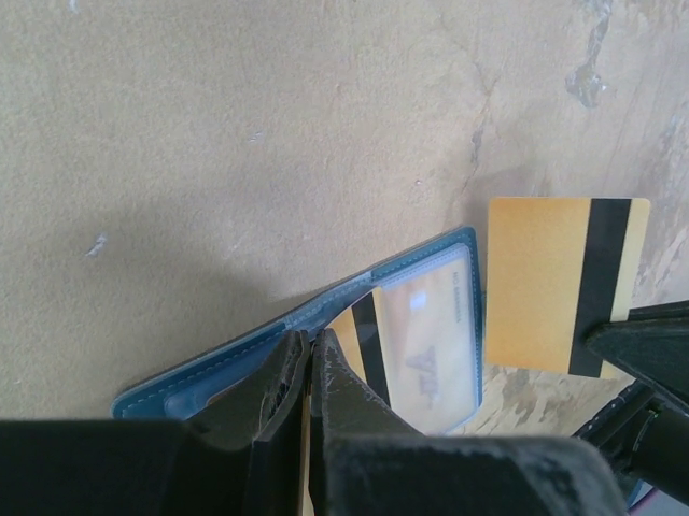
[request] distance the spot at (83, 65) and the spot at (70, 126)
In centimeters, please.
[reply] 1.5 cm
[request] Need the camera-distance difference: the spot at (353, 257) minus the spot at (65, 45). In centimeters, please.
[reply] 6.8 cm
[request] What's farther from the viewpoint: the spot at (631, 34) or the spot at (151, 89)?
[reply] the spot at (631, 34)
